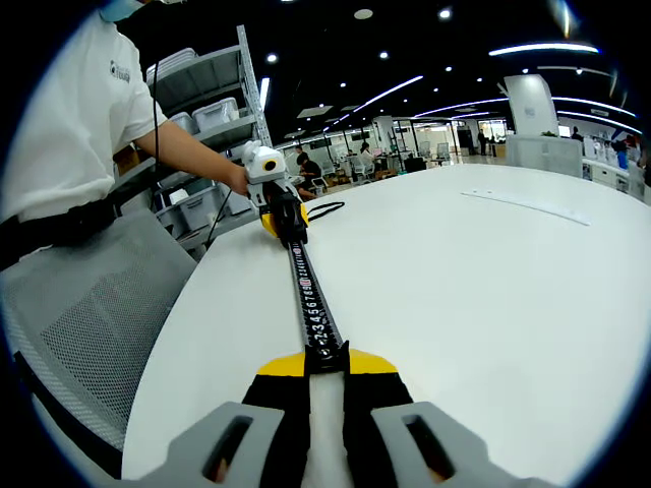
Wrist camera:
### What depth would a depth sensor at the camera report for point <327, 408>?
9.3 centimetres

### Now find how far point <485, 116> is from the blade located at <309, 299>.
756.9 centimetres

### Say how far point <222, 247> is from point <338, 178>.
546.7 centimetres

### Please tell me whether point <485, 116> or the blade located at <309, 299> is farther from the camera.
Point <485, 116>

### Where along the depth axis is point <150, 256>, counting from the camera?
28.2 centimetres

